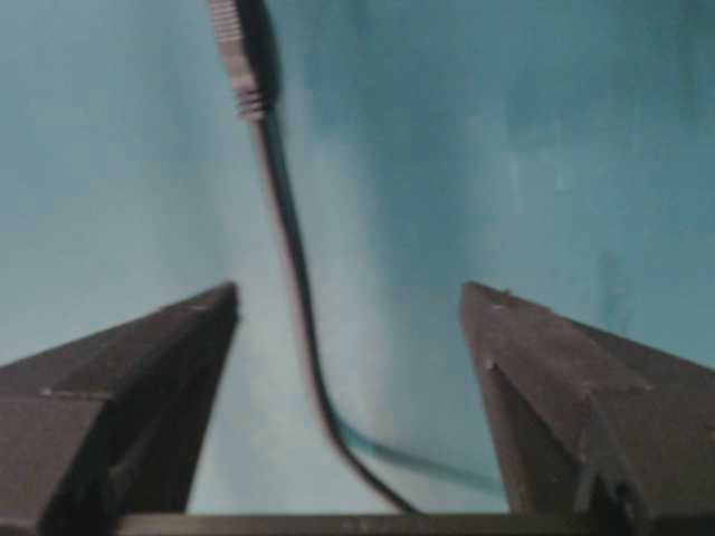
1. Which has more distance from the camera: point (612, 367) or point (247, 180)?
Point (247, 180)
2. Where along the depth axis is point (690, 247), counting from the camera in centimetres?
Approx. 21.5 cm
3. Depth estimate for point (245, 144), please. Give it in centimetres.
Approx. 20.3 cm
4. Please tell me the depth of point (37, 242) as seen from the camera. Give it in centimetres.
Approx. 22.3 cm
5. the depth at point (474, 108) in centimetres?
Approx. 20.4 cm
